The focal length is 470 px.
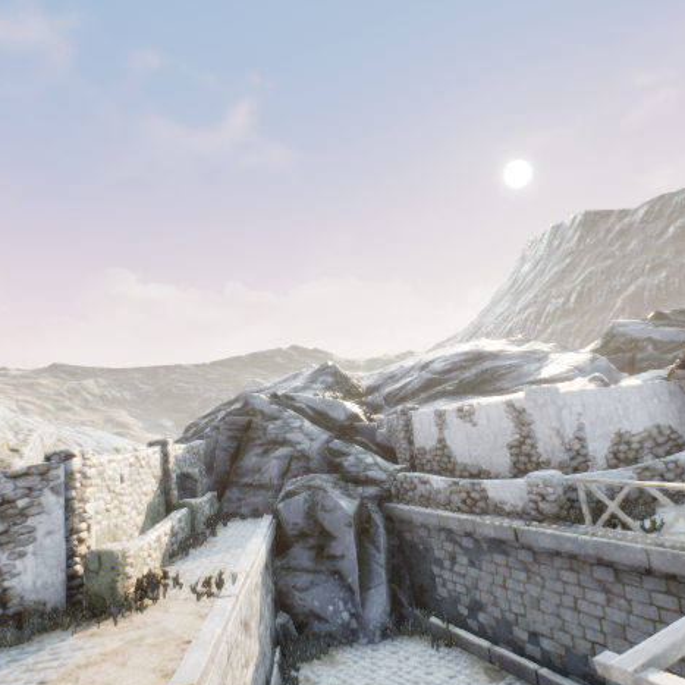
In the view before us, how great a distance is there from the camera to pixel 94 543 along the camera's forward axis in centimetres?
1013

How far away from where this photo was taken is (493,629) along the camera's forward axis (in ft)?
39.8

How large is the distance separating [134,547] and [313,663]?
20.4ft

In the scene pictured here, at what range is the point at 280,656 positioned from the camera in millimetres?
13177

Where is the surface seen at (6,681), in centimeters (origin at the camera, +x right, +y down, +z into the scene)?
(-492, 497, 701)

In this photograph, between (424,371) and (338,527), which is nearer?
(338,527)

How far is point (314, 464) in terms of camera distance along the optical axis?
17.6 m

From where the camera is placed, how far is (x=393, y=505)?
16218 millimetres

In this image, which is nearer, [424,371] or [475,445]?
[475,445]

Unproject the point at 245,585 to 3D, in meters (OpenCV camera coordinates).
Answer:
(-2.01, 5.04, 9.87)

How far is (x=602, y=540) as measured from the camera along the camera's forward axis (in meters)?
9.68

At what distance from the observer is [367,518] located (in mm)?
16290

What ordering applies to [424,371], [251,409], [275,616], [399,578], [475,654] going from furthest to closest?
1. [424,371]
2. [251,409]
3. [399,578]
4. [275,616]
5. [475,654]

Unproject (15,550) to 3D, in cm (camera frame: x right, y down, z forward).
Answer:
(-625, 399, 905)

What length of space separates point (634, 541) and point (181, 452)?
1467cm

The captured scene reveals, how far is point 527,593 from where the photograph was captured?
37.3 ft

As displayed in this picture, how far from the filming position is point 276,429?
61.9ft

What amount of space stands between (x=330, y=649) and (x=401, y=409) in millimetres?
7705

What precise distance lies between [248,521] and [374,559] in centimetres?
468

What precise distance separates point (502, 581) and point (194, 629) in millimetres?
7780

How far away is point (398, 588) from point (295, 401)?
28.2 ft

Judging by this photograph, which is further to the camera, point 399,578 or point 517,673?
point 399,578

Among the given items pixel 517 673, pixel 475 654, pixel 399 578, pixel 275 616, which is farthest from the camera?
pixel 399 578
